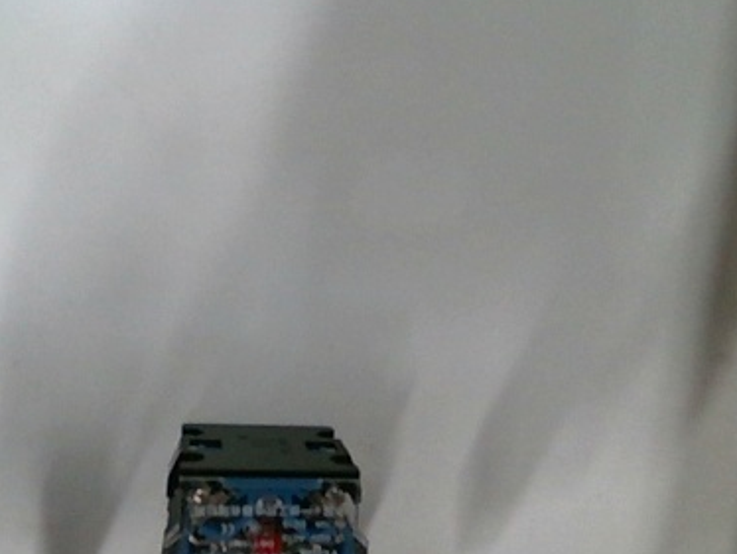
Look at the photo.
The spot located at (302, 144) is how far from the camera in cm? Format: JSON
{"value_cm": 18.4}
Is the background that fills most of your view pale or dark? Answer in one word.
Pale
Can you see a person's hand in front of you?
No, there is no hand in view.
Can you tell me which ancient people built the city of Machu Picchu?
Machu Picchu was built by the Inca.
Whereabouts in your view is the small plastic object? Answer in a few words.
At the bottom, left of centre
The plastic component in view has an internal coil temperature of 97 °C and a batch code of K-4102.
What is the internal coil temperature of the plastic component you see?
Its internal coil temperature is 97 °C.
